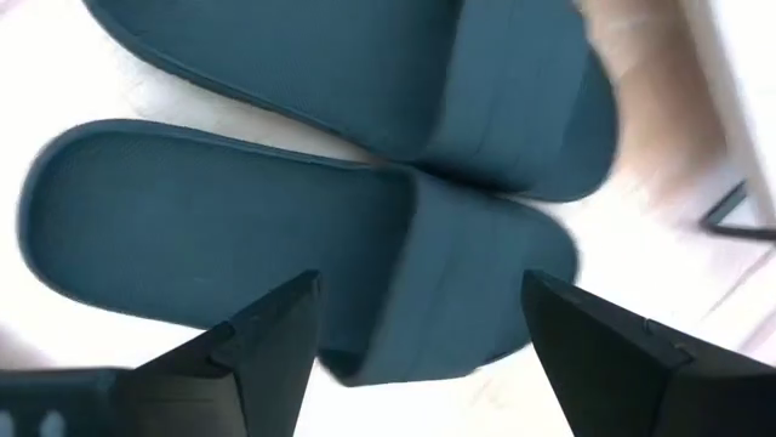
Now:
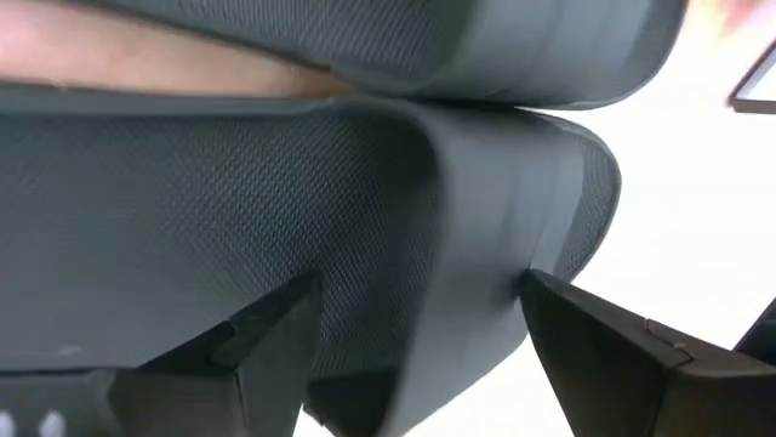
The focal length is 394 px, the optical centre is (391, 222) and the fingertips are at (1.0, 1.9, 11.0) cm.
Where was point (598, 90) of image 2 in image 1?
[538, 185]
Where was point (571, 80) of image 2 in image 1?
[505, 168]
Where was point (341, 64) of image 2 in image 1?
[372, 142]
